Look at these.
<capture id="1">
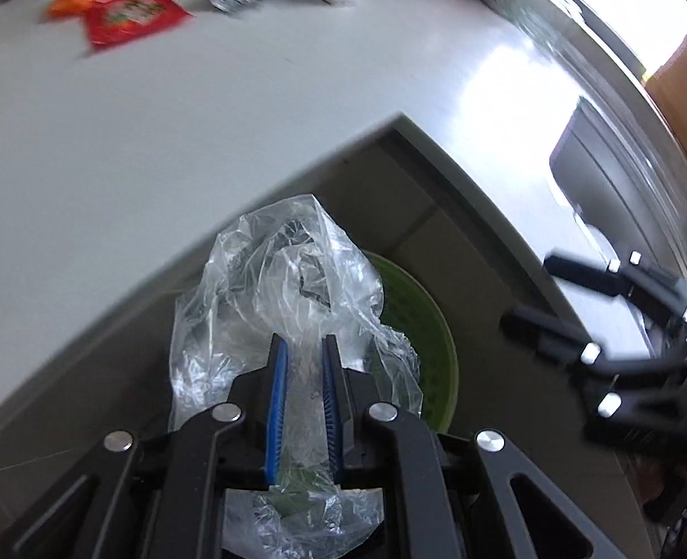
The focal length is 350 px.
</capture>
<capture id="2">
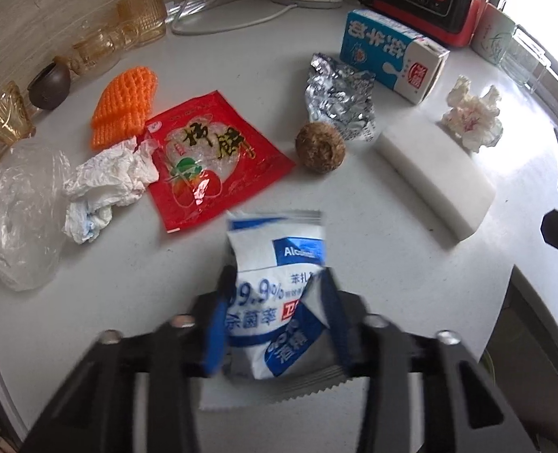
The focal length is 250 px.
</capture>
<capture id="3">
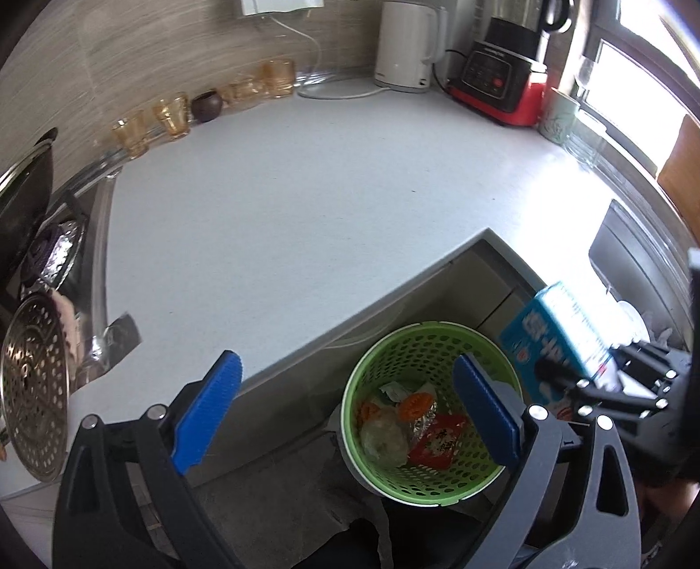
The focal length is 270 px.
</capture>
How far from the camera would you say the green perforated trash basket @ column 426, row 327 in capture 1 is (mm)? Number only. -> 390
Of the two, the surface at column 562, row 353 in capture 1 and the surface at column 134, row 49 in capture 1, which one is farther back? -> surface at column 134, row 49 in capture 1
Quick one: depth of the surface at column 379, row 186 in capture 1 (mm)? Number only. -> 331
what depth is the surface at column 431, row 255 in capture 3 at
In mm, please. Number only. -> 257
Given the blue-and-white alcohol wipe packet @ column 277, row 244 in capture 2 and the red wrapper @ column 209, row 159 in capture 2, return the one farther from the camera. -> red wrapper
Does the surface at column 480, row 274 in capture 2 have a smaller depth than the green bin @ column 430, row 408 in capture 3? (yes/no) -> Yes
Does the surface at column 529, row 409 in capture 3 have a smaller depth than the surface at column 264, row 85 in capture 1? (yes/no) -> Yes
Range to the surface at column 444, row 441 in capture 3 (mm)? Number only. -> 461
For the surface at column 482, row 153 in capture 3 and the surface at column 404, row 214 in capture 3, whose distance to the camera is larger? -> surface at column 482, row 153 in capture 3
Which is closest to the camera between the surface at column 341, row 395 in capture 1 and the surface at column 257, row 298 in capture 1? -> surface at column 341, row 395 in capture 1
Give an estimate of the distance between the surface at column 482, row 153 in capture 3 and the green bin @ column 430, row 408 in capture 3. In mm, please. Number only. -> 487
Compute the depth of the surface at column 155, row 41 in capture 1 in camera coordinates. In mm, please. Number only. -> 206
